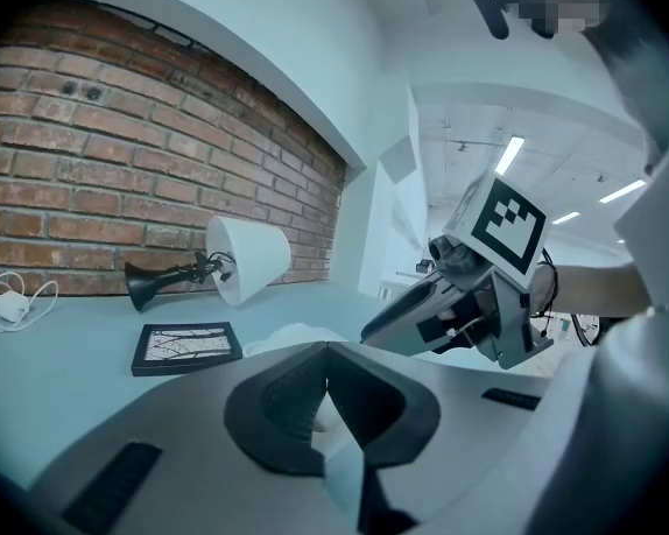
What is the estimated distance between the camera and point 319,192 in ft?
2.61

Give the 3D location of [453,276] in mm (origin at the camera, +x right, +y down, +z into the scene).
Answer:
(98, 9, 130)

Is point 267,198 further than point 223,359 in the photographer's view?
Yes

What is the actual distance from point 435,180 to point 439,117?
2.04 meters

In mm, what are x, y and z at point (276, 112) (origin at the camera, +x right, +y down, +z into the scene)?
(-203, -553, 478)

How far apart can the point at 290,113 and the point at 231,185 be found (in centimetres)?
39.2

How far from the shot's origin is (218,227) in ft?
1.14

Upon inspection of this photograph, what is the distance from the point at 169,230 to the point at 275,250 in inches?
10.88

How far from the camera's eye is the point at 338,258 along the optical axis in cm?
97.9

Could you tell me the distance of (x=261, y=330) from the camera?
1.067ft

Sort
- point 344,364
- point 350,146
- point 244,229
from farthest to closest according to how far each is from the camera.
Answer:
point 350,146
point 244,229
point 344,364

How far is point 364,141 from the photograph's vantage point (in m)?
0.80

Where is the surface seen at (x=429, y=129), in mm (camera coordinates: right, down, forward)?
(1516, -2128, 2120)

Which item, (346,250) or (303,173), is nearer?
(303,173)

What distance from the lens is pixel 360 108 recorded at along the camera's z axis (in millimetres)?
708

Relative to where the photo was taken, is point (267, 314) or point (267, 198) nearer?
point (267, 314)

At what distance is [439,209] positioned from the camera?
4.34 meters

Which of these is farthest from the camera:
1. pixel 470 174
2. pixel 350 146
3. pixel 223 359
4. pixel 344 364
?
pixel 470 174

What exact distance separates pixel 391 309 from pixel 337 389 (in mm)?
115

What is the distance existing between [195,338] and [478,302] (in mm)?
356

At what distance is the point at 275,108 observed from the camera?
469 millimetres

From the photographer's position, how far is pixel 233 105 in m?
0.35

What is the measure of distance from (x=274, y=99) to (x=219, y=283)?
65.0 cm
